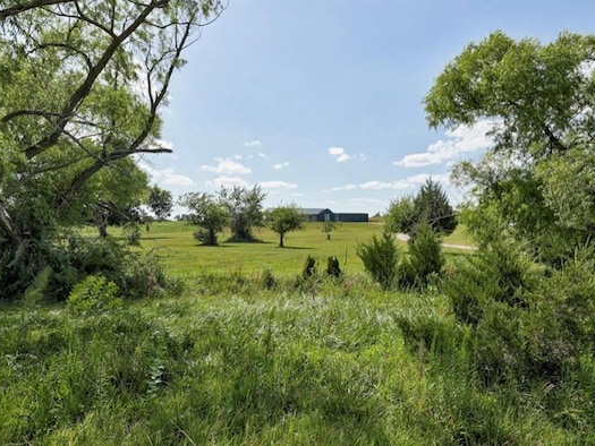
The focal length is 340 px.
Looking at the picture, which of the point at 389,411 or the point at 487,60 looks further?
the point at 487,60

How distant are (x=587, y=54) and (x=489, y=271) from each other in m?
9.67

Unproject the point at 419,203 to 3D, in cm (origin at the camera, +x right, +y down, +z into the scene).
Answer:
(812, -130, 2208)

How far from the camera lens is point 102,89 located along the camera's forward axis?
9.51 metres

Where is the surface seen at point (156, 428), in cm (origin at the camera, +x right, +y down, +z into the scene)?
(-85, 125, 212)

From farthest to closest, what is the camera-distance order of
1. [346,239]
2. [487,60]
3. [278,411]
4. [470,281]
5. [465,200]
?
1. [346,239]
2. [465,200]
3. [487,60]
4. [470,281]
5. [278,411]

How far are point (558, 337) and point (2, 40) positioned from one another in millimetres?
8089

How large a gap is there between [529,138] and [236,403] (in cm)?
1099

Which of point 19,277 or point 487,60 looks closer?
point 19,277

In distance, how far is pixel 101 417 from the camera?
222cm

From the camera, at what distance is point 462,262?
4098 millimetres

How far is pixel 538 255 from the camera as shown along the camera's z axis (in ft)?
11.6

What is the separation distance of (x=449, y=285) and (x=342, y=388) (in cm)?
176

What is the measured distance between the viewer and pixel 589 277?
8.21 feet

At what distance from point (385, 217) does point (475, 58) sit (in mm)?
13403

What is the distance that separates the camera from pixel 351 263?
608 inches

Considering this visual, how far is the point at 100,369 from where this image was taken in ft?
8.84

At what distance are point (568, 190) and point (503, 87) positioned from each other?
3.72 m

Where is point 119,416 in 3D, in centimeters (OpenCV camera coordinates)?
(-114, 124, 225)

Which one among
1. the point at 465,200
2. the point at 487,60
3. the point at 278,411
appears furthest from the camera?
the point at 465,200

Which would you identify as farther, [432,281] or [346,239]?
[346,239]

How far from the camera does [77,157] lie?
9.31 meters

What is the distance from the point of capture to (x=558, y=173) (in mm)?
6865
